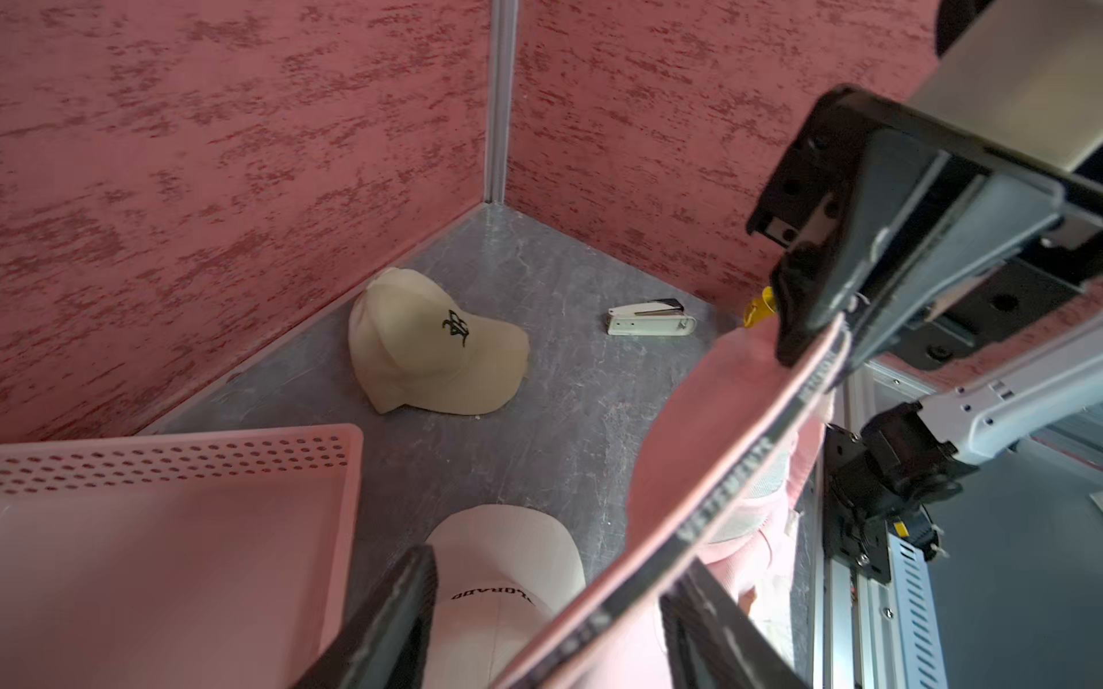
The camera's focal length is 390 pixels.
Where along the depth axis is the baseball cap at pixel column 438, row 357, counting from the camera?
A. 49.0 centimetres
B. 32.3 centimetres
A

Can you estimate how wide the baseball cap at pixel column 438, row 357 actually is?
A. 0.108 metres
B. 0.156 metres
B

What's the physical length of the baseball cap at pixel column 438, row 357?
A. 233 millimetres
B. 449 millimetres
A

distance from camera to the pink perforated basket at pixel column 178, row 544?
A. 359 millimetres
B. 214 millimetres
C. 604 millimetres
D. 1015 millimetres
A

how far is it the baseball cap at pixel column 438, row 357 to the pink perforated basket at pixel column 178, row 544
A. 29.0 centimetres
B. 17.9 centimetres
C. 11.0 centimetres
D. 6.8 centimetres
A

